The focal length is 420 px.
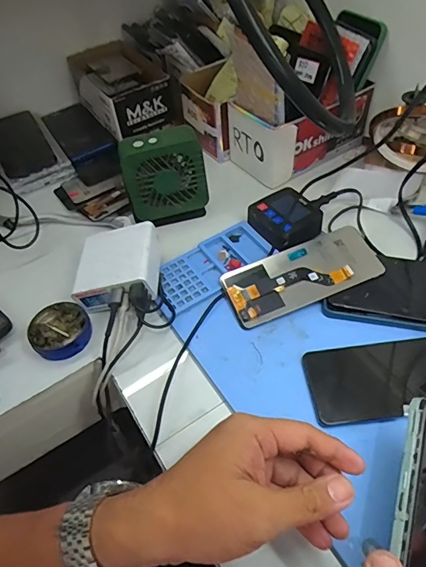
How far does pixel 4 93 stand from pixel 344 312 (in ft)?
1.918

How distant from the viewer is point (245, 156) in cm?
58.8

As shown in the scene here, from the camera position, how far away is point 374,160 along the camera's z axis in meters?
0.534

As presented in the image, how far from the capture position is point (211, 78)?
0.647m

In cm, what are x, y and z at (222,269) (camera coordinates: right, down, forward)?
(1.1, -1.5, 48.3)

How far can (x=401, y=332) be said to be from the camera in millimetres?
423

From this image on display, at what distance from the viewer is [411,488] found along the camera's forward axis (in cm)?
26.1

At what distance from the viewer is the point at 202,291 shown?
0.463 metres

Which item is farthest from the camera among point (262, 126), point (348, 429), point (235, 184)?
point (235, 184)

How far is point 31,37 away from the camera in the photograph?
0.612 meters

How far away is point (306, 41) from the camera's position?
552 mm

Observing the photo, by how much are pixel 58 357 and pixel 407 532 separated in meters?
0.330

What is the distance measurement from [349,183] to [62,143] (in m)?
0.430

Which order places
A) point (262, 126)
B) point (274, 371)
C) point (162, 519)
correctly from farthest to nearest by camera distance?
point (262, 126)
point (274, 371)
point (162, 519)

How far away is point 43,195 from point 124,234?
0.702 feet

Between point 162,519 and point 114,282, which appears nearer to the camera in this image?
point 162,519

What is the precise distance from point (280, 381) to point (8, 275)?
1.132ft

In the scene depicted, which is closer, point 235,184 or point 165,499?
point 165,499

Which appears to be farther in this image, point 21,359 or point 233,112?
point 233,112

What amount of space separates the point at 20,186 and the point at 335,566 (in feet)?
1.859

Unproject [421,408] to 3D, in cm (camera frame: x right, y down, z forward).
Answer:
(14.3, 8.6, 29.1)

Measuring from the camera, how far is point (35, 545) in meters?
0.273

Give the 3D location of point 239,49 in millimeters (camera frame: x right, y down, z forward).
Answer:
(31, -275, 497)
